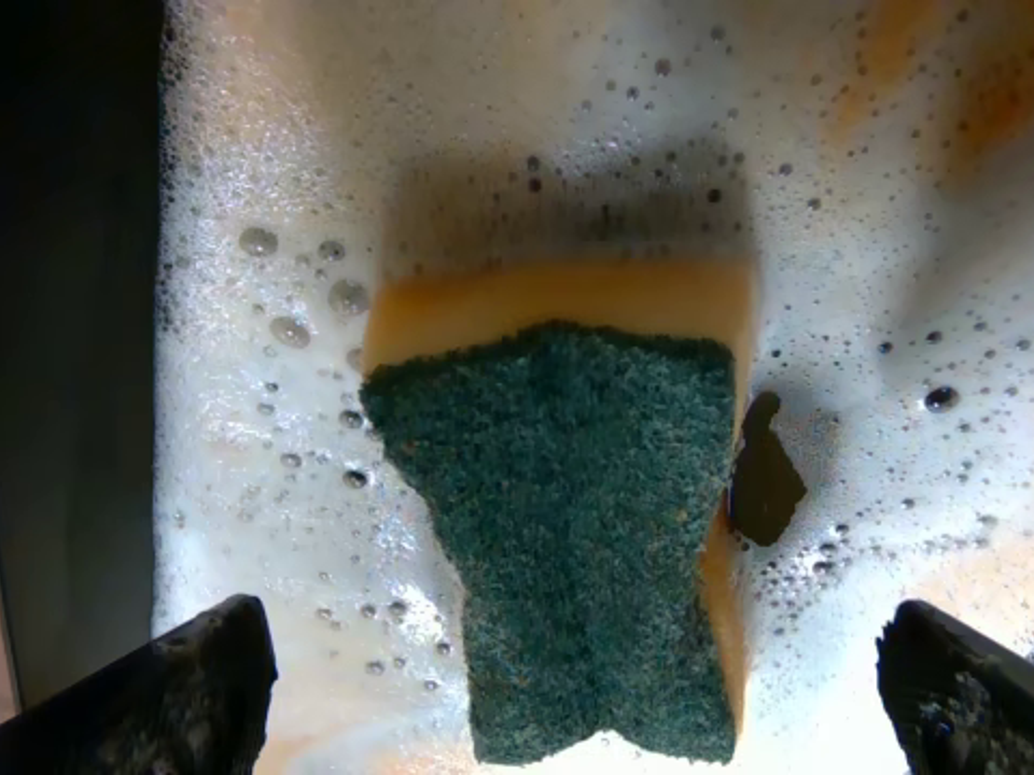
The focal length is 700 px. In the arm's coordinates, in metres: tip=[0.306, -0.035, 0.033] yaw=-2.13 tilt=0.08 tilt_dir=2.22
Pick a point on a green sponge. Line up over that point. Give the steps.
Green sponge: pixel (561, 528)
Spot straight below the gripper: (570, 587)
Gap right in the picture ~ -0.001 m
Gap up in the picture ~ 0.011 m
Picture right, in the arm's axes = (cos(yaw), sin(yaw)) = (cos(-2.13), sin(-2.13)) = (-0.531, -0.848)
Picture up, in the arm's axes = (-sin(yaw), cos(yaw)) = (0.848, -0.531)
Move = gap right * picture right + gap up * picture up = -0.001 * (-0.531, -0.848) + 0.011 * (0.848, -0.531) = (0.010, -0.005) m
Target = tip + move = (0.306, -0.035) + (0.010, -0.005) = (0.316, -0.040) m
Distance to move = sqrt(0.010**2 + (-0.005)**2) = 0.011 m
Lined up before the move (within 0.02 m)? 0.011 < 0.02, so yes
